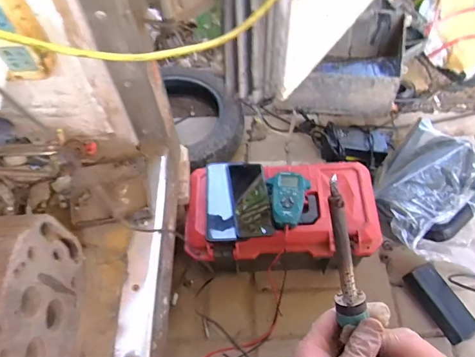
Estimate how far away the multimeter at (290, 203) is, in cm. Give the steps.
Edge pixels: (289, 171), (289, 228)
Physical span ≈ 10.4 cm
Span in the image = 228 - 171 = 57 px
Focal length ≈ 400 px
Depth = focal length · physical span / span in the image = 400 · 10.4 / 57 = 73.0 cm
